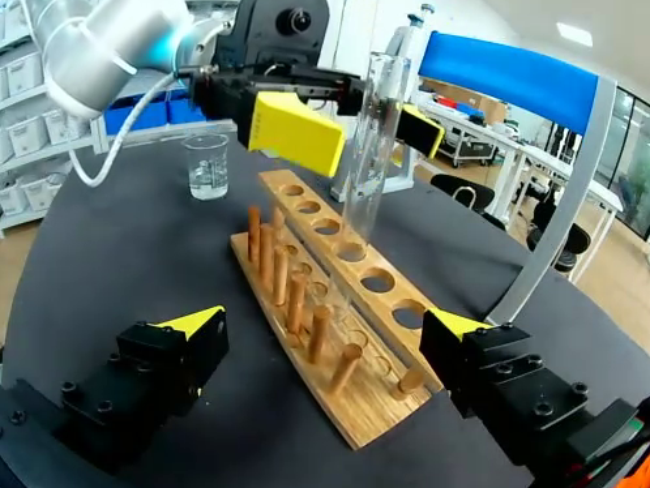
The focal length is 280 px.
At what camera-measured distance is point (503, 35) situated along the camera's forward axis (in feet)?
10.102

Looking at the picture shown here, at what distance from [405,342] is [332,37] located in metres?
2.715

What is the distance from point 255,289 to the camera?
9.52 inches

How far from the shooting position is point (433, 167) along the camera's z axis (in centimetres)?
227.3

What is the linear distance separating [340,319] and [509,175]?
1853mm

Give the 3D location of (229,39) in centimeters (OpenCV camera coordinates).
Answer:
(-7.2, -14.7, 15.1)

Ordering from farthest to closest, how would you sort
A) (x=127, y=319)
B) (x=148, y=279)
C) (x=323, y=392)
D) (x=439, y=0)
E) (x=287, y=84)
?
(x=439, y=0)
(x=148, y=279)
(x=127, y=319)
(x=323, y=392)
(x=287, y=84)

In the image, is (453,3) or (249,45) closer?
(249,45)

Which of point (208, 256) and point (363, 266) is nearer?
point (363, 266)

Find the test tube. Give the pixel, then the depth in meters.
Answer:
(373,152), 0.135 meters

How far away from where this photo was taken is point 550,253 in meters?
0.184

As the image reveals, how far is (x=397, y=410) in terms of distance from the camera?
0.534ft

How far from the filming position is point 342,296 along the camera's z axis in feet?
0.730

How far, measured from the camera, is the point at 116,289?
0.721 feet

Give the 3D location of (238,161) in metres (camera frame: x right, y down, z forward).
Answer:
(-0.165, -0.154, 0.485)

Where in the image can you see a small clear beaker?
(206,165)

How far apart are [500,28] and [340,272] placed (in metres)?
5.574

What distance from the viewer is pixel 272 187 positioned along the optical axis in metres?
0.240

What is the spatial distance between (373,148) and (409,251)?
0.720 ft
